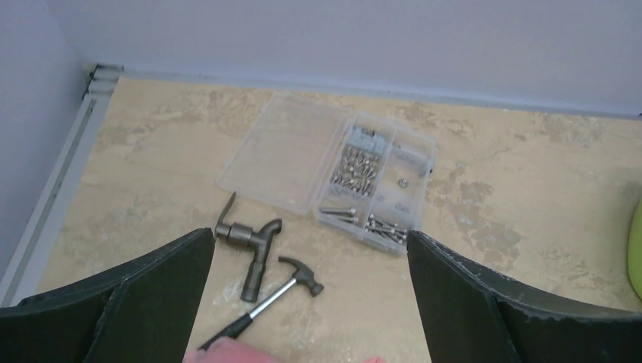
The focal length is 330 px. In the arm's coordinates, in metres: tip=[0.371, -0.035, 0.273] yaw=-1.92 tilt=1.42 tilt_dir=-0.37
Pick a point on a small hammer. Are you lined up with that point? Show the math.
Small hammer: at (303, 275)
Going straight down, the gripper lands at: (282, 330)
Error right in the image ≈ 0.020 m
Error up in the image ≈ 0.058 m
Image right, in the arm's axes = (cos(yaw), sin(yaw)) = (cos(-1.92), sin(-1.92)) = (-0.342, -0.940)
Image up, in the arm's axes = (-sin(yaw), cos(yaw)) = (0.940, -0.342)
Move = error right × image right + error up × image up = 0.020 × (-0.342, -0.940) + 0.058 × (0.940, -0.342) = (0.048, -0.039) m
New position = tip + move = (0.371, -0.035) + (0.048, -0.039) = (0.419, -0.074) m
Distance to move = √(0.048² + (-0.039)²) = 0.062 m
Lined up (within 0.02 m)? 0.062 ≥ 0.02, so no
